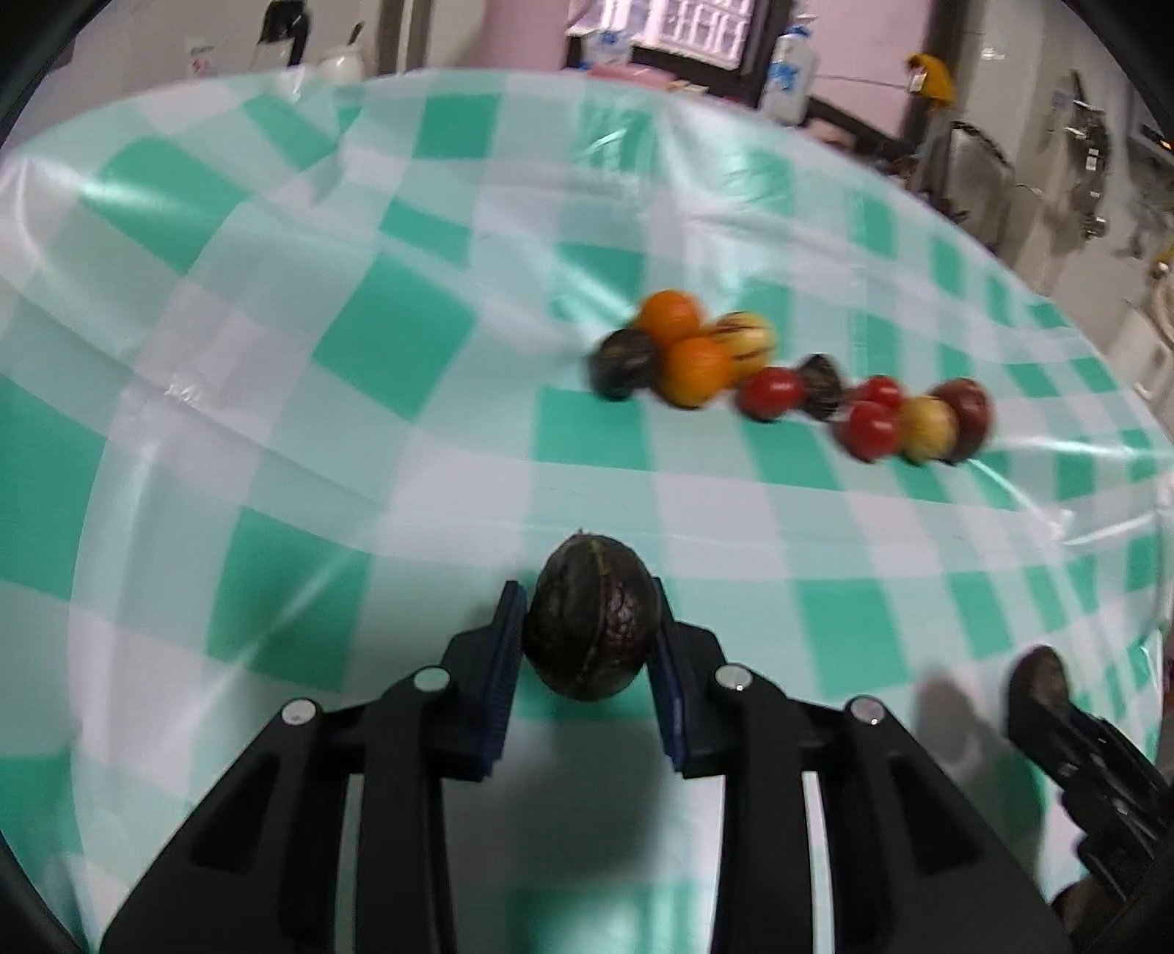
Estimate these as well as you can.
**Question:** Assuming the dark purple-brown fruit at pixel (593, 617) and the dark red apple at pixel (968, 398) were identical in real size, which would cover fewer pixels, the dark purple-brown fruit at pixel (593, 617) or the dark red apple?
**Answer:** The dark red apple

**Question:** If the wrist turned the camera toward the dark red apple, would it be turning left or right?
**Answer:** Right

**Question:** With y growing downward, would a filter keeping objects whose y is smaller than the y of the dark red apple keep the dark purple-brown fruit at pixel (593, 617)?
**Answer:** No

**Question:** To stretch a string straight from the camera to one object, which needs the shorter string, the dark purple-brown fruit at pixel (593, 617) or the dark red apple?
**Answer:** The dark purple-brown fruit

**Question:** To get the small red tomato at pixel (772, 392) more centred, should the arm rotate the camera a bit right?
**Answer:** Yes

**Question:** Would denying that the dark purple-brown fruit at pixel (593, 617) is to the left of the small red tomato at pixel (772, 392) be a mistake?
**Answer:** Yes

